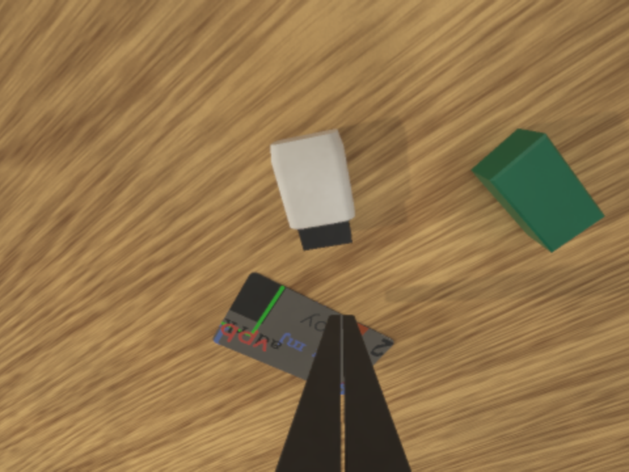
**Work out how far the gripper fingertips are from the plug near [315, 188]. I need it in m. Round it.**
0.06 m.

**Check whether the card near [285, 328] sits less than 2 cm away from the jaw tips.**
No.

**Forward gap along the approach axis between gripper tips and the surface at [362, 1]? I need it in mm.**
12 mm.

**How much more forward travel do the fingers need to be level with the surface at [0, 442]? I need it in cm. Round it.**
2 cm.

